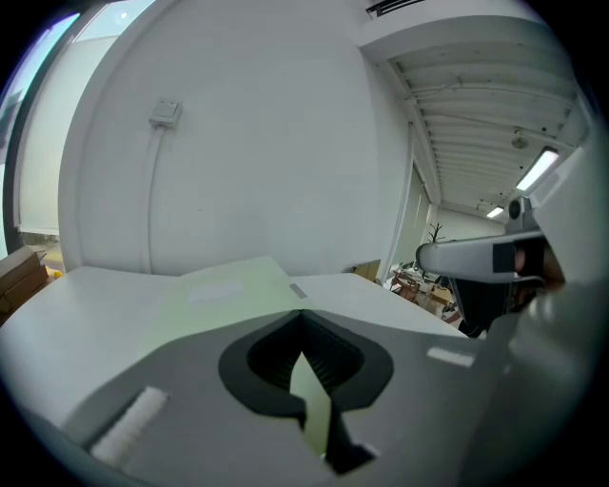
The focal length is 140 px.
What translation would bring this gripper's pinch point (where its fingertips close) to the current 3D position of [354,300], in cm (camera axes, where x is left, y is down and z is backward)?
(-18.2, 16.0, -35.7)

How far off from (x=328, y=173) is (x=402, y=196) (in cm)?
125.0

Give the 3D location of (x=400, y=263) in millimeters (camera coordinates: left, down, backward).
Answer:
(-2044, 493, -2575)

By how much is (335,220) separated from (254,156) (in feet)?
1.678

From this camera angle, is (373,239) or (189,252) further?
(373,239)

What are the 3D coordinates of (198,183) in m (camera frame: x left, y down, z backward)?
(0.322, -0.180, -0.377)

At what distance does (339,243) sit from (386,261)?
1.042m

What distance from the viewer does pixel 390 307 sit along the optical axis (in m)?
0.429

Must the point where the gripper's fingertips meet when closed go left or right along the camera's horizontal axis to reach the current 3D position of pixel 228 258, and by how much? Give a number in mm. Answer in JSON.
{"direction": "left", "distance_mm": 273}

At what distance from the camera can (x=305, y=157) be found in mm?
566

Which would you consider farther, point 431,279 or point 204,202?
point 431,279

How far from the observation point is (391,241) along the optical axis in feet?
4.739

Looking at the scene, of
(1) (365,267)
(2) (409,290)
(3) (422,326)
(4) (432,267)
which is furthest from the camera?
(2) (409,290)

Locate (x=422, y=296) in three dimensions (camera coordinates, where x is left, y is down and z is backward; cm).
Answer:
(-248.4, 114.7, -227.2)

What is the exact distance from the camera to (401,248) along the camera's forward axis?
227.0 centimetres

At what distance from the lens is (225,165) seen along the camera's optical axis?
0.408 metres

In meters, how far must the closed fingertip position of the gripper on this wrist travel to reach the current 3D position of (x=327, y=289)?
0.447

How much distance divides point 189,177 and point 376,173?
3.613ft

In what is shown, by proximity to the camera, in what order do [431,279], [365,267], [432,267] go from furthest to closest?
[431,279]
[365,267]
[432,267]

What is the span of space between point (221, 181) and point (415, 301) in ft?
10.921

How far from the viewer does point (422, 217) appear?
9.532 ft

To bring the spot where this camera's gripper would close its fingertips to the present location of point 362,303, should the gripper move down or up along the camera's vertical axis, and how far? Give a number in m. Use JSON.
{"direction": "down", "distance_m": 0.166}

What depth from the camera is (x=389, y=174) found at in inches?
42.17

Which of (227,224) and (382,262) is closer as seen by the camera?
(227,224)

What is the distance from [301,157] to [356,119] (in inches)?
20.42

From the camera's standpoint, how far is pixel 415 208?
7.760ft

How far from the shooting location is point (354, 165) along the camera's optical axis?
0.759 m
